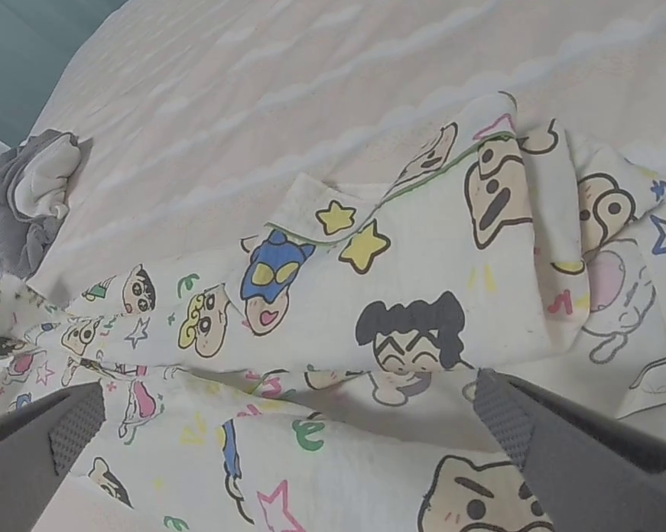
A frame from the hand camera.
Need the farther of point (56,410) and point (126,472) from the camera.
Point (126,472).
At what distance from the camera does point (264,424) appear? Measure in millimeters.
156 millimeters.
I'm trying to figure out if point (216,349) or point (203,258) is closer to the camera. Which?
Point (216,349).
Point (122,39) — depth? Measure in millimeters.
807 millimeters.
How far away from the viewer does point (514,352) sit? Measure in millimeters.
128 millimeters.
